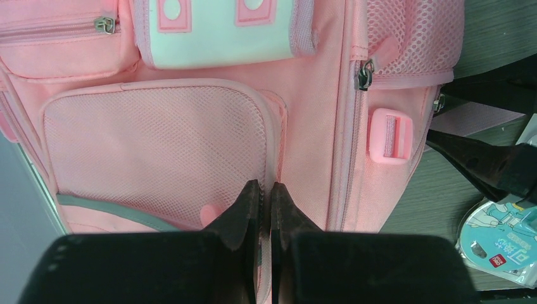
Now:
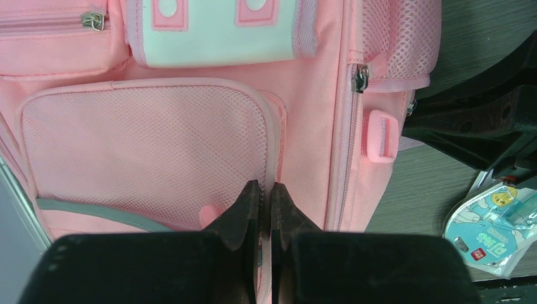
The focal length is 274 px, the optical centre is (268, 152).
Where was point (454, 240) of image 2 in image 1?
[471, 246]
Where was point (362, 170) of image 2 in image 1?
[368, 170]
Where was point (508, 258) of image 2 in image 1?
[531, 265]
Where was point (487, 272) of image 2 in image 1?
[509, 280]
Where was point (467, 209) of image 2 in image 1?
[484, 212]
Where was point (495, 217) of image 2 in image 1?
[516, 222]
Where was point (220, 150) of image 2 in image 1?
[220, 150]
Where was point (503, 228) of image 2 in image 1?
[525, 233]
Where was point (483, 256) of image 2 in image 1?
[503, 262]
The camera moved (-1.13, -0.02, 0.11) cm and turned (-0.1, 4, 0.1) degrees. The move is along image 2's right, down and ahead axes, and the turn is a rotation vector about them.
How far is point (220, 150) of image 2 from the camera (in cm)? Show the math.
Match in image 1: (220, 150)
Lens distortion: small
With the camera's turn undone = (220, 150) rotated by (0.1, -4, -0.1) degrees = (200, 150)
Parallax in x = 200 − 220 = -20 px
Pixels from centre = 200 − 268 = -68 px
Depth = (focal length × move right − pixels from centre × move ahead) ÷ parallax = (274 × (-1.13) − (-68) × 0.11) ÷ (-20) = (-309.62 − (-7.48)) ÷ (-20) = -302.14 ÷ (-20) = 15.1 cm
